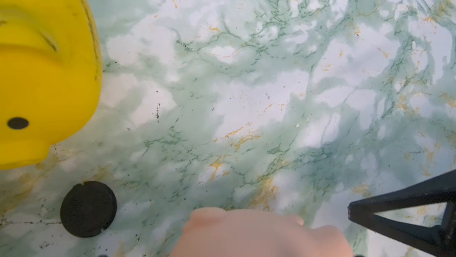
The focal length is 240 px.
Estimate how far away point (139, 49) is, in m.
0.207
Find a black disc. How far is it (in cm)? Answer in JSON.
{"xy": [89, 204], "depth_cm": 17.1}
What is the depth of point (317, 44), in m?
0.260
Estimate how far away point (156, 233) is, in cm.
18.2
